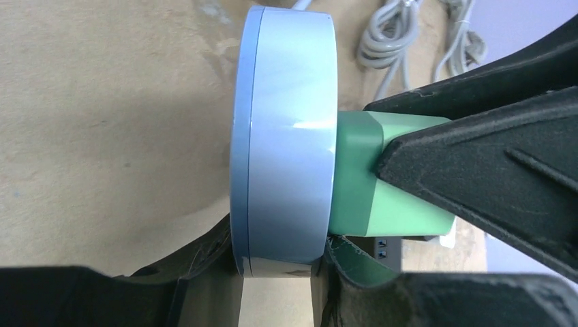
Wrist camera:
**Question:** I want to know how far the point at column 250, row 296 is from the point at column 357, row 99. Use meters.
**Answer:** 0.202

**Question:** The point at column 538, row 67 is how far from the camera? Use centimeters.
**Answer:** 10.2

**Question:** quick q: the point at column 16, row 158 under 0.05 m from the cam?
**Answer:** no

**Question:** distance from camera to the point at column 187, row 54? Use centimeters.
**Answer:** 16.9

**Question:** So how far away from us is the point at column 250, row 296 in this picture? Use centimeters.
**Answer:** 19.1

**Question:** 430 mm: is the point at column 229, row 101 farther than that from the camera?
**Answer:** no

